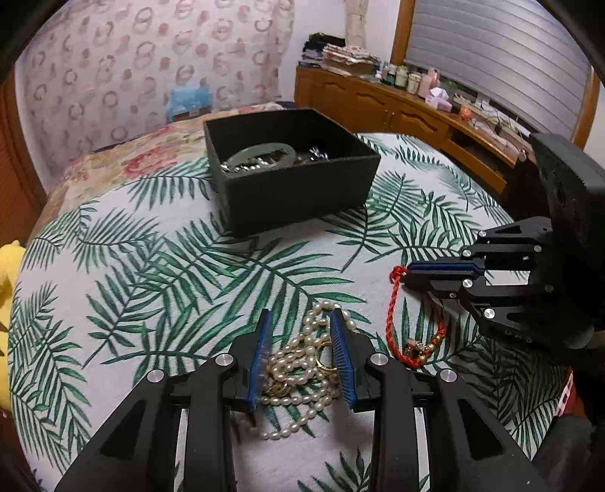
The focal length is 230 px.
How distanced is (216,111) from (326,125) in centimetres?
190.8

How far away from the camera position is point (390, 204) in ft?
0.737

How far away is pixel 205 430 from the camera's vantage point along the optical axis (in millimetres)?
45

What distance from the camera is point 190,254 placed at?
0.537 feet

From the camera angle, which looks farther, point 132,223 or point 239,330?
point 132,223

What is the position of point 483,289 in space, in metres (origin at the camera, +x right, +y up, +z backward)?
(0.115, -0.020, -0.114)

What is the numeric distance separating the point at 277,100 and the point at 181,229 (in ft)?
7.018

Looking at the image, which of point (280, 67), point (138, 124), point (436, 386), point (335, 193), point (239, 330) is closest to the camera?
point (436, 386)

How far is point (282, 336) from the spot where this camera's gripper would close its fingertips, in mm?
18

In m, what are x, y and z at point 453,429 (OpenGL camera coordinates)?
(0.041, -0.047, -0.040)

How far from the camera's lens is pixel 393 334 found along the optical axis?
0.141m

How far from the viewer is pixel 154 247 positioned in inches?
6.45

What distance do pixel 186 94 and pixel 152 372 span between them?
203.7cm

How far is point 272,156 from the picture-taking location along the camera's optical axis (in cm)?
21.3

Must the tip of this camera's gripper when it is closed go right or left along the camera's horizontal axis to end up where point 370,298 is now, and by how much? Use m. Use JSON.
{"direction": "right", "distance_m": 0.048}

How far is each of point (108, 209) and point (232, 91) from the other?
193.4 cm

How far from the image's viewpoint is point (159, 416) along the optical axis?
48 mm

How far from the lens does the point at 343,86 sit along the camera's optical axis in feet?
4.408

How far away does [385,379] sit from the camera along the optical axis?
0.216 feet

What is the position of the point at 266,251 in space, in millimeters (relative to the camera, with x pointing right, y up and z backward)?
(-27, 5, -173)

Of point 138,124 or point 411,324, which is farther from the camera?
point 138,124

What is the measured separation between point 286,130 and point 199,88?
6.050ft

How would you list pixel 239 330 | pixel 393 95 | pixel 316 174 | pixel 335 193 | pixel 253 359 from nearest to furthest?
pixel 253 359, pixel 239 330, pixel 316 174, pixel 335 193, pixel 393 95

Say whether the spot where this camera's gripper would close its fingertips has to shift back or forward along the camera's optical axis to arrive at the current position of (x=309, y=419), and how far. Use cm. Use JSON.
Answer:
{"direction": "back", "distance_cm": 2.5}

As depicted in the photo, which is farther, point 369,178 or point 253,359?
point 369,178

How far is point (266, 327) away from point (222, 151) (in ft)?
0.657

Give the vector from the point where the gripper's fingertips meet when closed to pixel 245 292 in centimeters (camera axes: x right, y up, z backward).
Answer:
(-3.7, 1.2, -2.0)
